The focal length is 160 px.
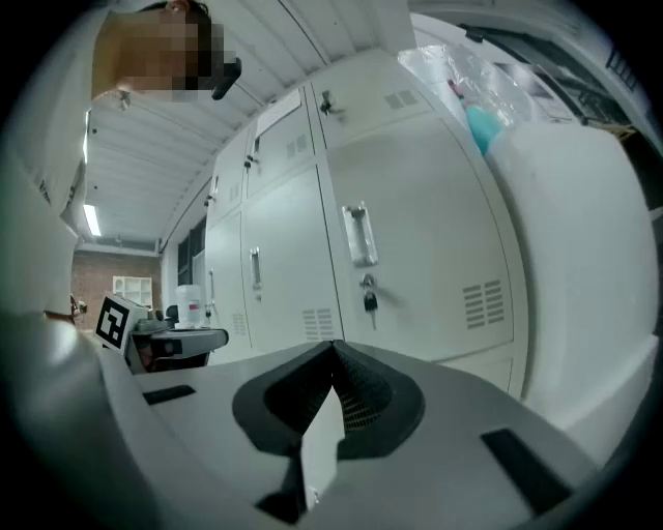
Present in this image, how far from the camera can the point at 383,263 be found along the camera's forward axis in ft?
0.82

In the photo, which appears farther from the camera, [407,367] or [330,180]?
[330,180]

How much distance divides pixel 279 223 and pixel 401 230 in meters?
0.28

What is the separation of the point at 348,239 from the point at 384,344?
0.633ft

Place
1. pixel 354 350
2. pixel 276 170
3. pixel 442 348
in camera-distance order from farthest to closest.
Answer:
pixel 276 170 > pixel 442 348 > pixel 354 350

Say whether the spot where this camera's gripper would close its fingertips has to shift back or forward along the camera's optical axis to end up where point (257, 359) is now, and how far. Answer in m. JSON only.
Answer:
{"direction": "back", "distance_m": 0.034}

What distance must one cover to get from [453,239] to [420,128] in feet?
0.76

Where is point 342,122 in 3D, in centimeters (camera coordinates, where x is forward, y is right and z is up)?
(30.7, 2.6, 34.7)

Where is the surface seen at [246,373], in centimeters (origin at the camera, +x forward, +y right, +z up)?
(5.7, -3.9, -5.0)

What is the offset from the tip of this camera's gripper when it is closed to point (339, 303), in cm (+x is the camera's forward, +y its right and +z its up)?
(17.8, 2.1, -2.1)

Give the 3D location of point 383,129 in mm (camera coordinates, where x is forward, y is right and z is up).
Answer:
(261, 109, 282)

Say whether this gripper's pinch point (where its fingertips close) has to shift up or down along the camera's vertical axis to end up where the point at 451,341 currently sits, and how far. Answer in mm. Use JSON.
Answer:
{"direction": "down", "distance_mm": 66}

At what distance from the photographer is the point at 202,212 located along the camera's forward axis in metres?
2.19

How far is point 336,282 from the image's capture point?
0.29 m

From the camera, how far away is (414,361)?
7.2 cm

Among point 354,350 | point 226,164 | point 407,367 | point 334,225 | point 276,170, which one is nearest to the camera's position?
point 407,367

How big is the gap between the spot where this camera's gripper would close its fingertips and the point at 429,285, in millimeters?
192

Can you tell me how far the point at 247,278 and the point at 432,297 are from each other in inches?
17.41

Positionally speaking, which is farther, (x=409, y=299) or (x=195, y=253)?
(x=195, y=253)

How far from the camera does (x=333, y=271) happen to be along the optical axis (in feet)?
0.97

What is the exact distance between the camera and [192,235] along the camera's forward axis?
252.5 cm

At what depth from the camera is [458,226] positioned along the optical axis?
20.1 cm

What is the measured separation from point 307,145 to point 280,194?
14.8 centimetres

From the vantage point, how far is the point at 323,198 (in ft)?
1.03

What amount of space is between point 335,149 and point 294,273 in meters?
0.30

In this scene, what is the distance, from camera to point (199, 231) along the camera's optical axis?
2515 millimetres

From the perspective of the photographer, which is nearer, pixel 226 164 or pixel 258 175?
pixel 258 175
